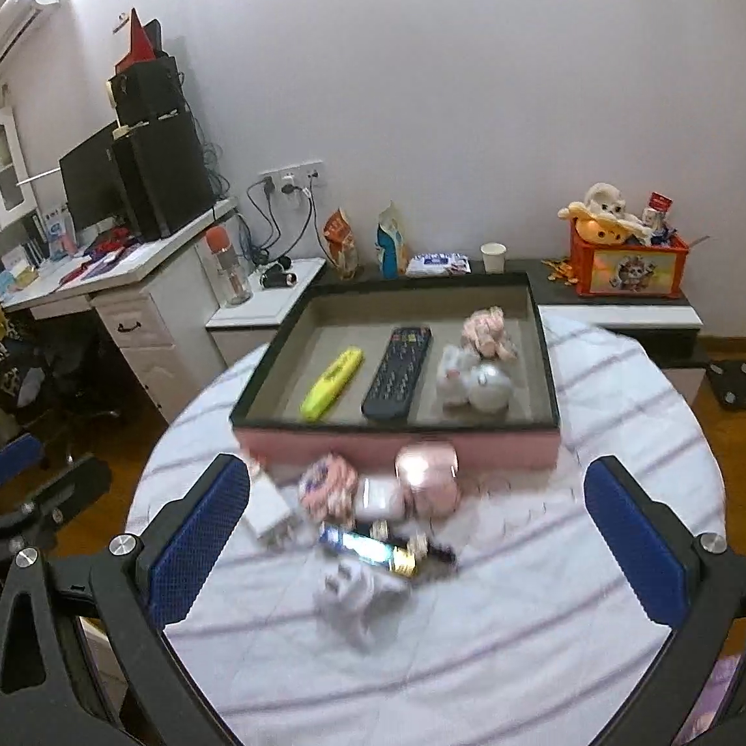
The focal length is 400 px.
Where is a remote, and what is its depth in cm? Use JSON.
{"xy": [387, 400], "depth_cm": 37.3}
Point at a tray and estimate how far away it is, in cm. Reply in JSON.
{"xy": [332, 318], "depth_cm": 52.2}
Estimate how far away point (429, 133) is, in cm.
108.0
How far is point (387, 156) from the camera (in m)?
1.144
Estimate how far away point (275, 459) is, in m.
0.347
